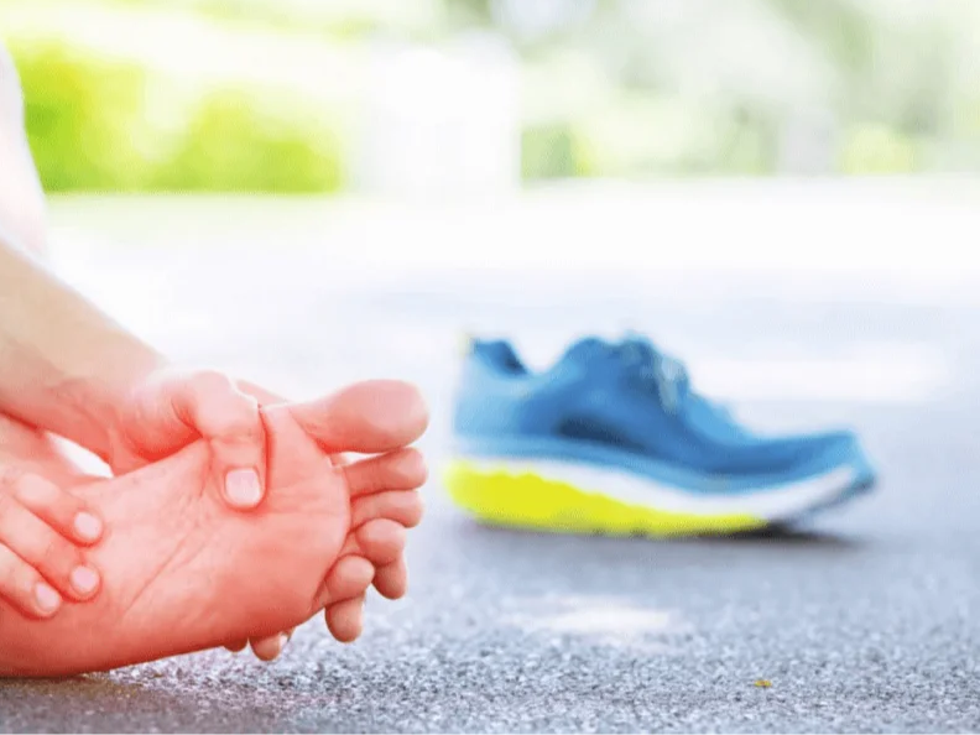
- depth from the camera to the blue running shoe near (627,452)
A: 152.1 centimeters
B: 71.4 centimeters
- A
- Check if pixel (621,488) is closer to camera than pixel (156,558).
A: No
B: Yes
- A
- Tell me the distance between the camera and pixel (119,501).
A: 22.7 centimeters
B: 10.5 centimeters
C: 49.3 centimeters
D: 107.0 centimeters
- D
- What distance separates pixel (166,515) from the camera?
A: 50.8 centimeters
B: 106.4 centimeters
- B
